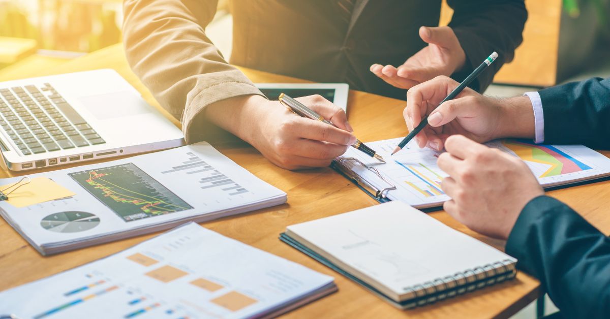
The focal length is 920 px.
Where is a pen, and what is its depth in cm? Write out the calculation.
Position in the image: (316, 116)
Edge pixels: (280, 96), (385, 161)
Apparent size = √((385 - 280)² + (161 - 96)²) = 123 px
Physical size ≈ 13.0 cm
Distance = focal length · physical size / apparent size = 920 · 13.0 / 123 = 97.2 cm
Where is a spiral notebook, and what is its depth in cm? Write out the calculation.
Position in the image: (400, 254)
Edge pixels: (281, 234), (514, 274)
Apparent size = √((514 - 281)² + (274 - 234)²) = 236 px
Physical size ≈ 20.0 cm
Distance = focal length · physical size / apparent size = 920 · 20.0 / 236 = 78.0 cm
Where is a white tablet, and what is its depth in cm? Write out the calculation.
Position in the image: (308, 89)
Edge pixels: (256, 87), (347, 93)
Apparent size = √((347 - 256)² + (93 - 87)²) = 91 px
Physical size ≈ 11.4 cm
Distance = focal length · physical size / apparent size = 920 · 11.4 / 91 = 115.3 cm
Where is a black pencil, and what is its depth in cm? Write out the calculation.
Position in the image: (448, 98)
Edge pixels: (391, 154), (496, 53)
Apparent size = √((496 - 391)² + (154 - 53)²) = 146 px
Physical size ≈ 15.9 cm
Distance = focal length · physical size / apparent size = 920 · 15.9 / 146 = 100.2 cm
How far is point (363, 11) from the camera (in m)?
1.241
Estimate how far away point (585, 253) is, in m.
0.778
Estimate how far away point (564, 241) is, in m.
0.779
